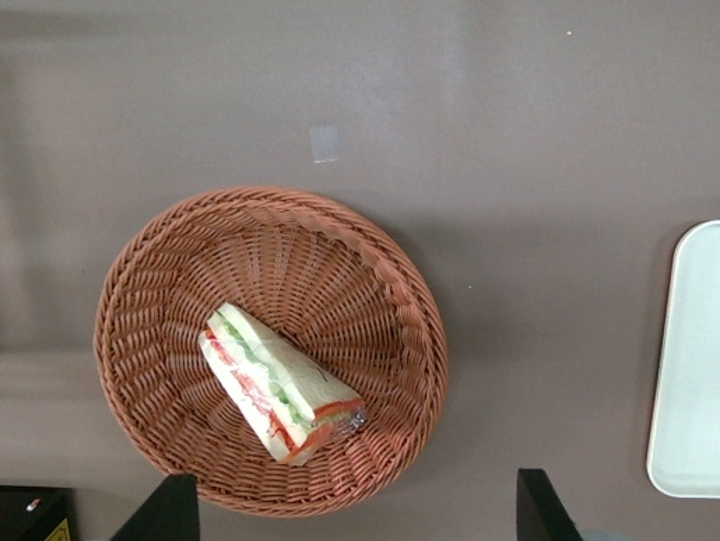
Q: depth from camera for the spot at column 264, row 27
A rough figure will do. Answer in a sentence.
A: The distance from the camera to the spot at column 264, row 27 is 45 cm.
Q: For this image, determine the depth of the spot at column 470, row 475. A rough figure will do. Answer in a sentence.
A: From the viewpoint of this photo, the spot at column 470, row 475 is 52 cm away.
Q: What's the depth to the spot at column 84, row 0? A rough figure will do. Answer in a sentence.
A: Measured from the camera, the spot at column 84, row 0 is 46 cm away.
